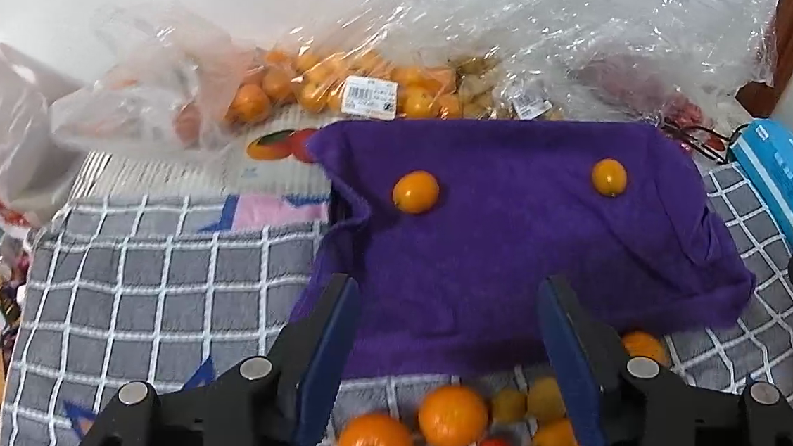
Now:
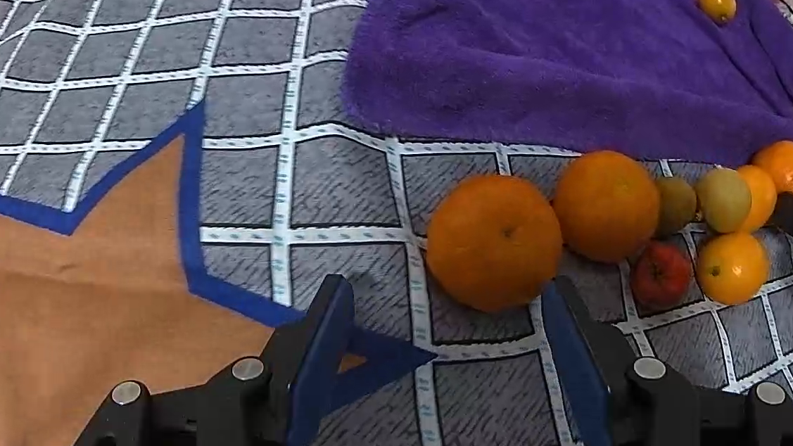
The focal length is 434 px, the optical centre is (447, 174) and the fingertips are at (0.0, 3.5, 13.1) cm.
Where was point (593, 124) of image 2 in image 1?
[449, 362]
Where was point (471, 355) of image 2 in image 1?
out of view
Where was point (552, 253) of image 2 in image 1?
out of view
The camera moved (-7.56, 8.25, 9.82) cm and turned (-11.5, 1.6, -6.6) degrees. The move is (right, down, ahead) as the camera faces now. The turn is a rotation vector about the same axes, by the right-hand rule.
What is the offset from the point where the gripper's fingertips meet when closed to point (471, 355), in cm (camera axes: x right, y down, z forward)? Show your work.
Same point in image 1: out of view, so can't triangulate
Estimated depth: about 12.2 cm
Right of the camera: about 0.7 cm
Down from the camera: about 5.4 cm
Offset = (right, down, depth) - fingertips = (0.7, 5.4, 12.2) - (0.0, 3.5, 13.1) = (0.7, 1.9, -0.9) cm
Between the fingers? maybe
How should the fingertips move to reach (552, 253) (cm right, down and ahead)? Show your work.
Same point in image 1: out of view, so can't triangulate
Estimated depth: about 12.4 cm
Right of the camera = (x - centre x) * depth / focal length = (552 - 447) * 12.4 / 434 = 3.0 cm
Down from the camera = (y - centre y) * depth / focal length = (253 - 174) * 12.4 / 434 = 2.3 cm
Offset = (right, down, depth) - fingertips = (3.0, 2.3, 12.4) - (0.0, 3.5, 13.1) = (3.0, -1.2, -0.7) cm
Between the fingers? maybe
